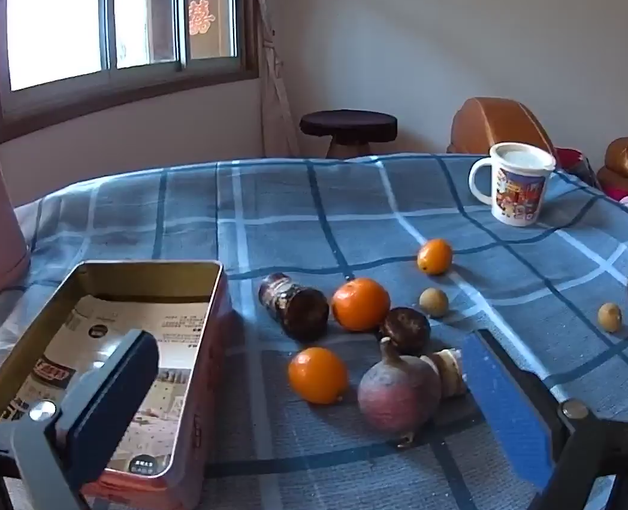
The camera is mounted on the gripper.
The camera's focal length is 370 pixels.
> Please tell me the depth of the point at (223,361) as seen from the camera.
~26.3 centimetres
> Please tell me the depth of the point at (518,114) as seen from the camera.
~126.9 centimetres
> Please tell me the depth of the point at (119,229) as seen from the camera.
~42.2 centimetres
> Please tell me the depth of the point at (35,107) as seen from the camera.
~90.7 centimetres
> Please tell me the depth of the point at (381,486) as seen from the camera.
~17.6 centimetres
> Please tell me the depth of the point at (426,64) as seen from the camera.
~216.8 centimetres
